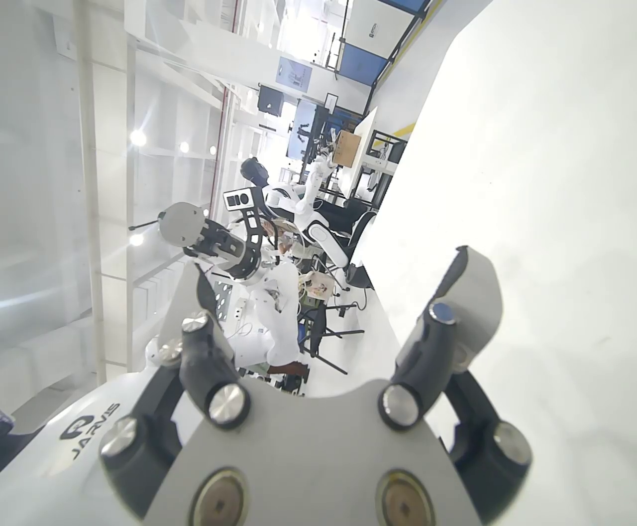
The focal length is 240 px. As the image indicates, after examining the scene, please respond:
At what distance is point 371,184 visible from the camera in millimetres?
2706

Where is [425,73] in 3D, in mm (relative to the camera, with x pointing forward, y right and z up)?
(2297, 1075, 1840)

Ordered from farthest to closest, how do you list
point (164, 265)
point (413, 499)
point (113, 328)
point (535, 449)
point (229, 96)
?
point (229, 96) → point (164, 265) → point (113, 328) → point (535, 449) → point (413, 499)

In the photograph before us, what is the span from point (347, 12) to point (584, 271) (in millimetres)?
4759

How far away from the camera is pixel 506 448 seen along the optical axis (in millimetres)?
63

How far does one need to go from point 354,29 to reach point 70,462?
4989 millimetres

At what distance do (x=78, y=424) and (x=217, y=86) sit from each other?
6.107 metres

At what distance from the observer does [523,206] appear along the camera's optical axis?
23.1cm

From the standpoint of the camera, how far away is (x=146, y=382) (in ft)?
1.308

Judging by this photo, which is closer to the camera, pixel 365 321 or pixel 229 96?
pixel 365 321

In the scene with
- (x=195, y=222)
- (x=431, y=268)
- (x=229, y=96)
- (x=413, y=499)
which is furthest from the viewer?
(x=229, y=96)

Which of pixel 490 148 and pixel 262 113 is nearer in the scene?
pixel 490 148

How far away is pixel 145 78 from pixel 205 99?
4.424 feet

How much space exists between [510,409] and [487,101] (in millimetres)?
399

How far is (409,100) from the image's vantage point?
254.2 cm

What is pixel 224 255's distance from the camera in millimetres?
329

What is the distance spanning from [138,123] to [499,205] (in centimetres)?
443.3

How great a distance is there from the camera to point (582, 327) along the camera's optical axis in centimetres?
16.0

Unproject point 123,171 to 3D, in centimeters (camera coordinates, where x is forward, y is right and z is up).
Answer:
(277.1, -249.1, 102.0)

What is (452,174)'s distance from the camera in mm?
370

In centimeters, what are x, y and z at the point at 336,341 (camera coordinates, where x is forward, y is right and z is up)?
(310.4, 21.4, -123.6)

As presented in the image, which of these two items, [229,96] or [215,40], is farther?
[229,96]

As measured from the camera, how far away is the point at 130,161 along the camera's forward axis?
2.802 metres
